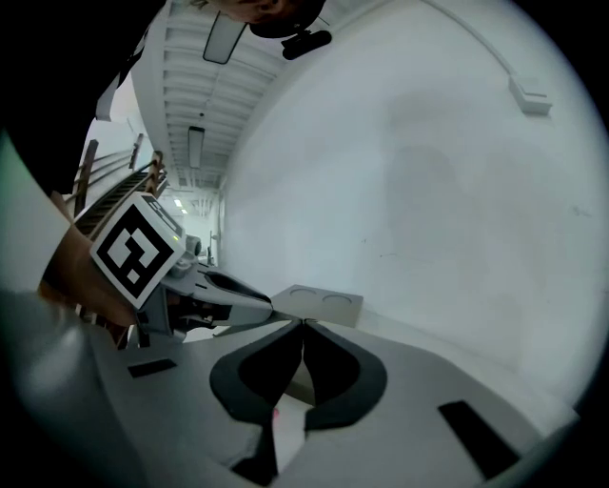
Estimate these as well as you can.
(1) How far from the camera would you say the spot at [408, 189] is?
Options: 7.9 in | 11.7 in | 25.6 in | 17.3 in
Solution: 11.7 in
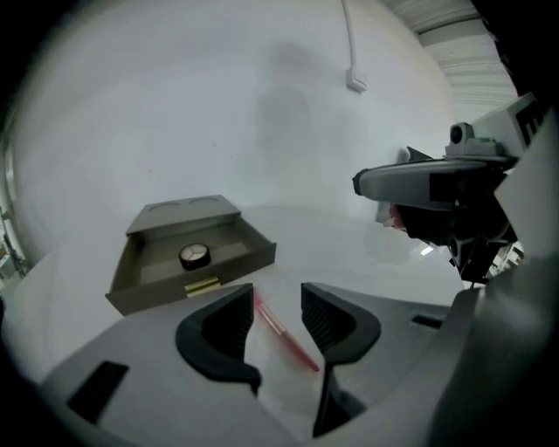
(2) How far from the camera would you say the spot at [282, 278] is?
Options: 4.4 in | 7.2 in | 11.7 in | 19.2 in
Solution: 7.2 in
